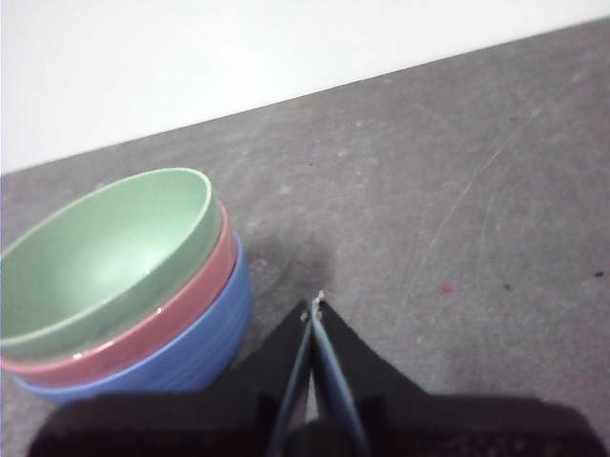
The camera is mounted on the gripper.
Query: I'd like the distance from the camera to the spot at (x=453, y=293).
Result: Looks like 282 mm.
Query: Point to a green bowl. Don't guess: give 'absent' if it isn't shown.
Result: (x=106, y=255)
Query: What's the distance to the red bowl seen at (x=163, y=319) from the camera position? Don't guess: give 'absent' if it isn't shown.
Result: It's 212 mm away.
